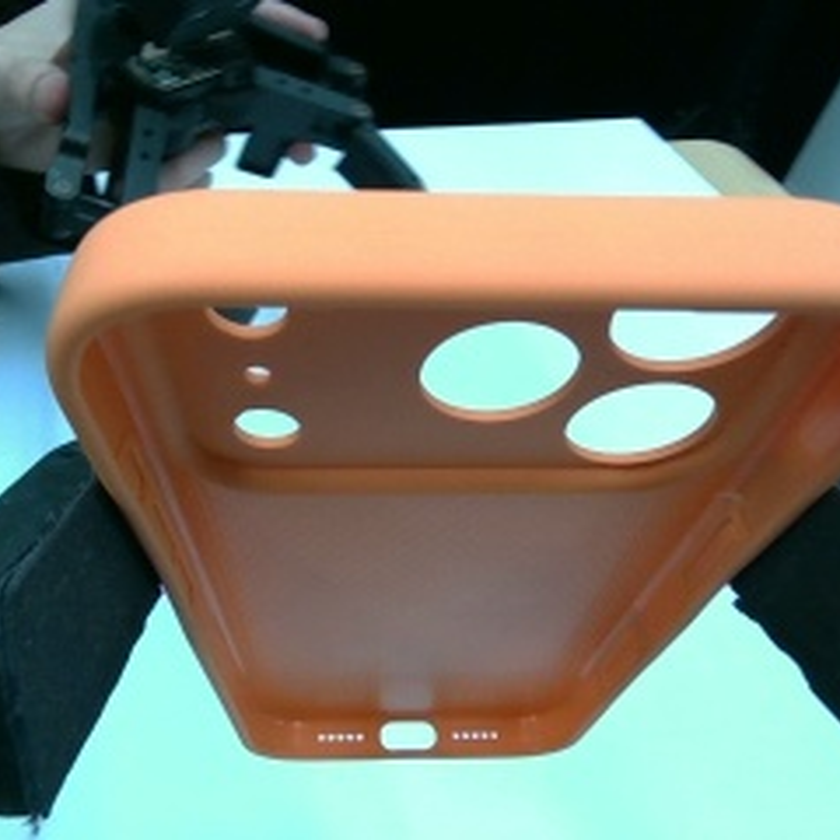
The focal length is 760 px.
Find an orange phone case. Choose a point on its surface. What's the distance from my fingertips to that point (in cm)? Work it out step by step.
Where the fingertips would meet: at (440, 463), depth ≈ 11.2 cm
Orange phone case: at (435, 565), depth ≈ 9.9 cm
Ahead = object depth − fingertip depth = 9.9 − 11.2 = -1.3 cm
Right of the fingertips ≈ -0.2 cm
Down from the fingertips ≈ 1.2 cm
Total distance = √(ahead² + right² + down²) = √((-1.3)² + (-0.2)² + 1.2²) = 1.8 cm
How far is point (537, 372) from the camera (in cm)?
41.1
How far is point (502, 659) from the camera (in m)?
0.14
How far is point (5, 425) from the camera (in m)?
0.35
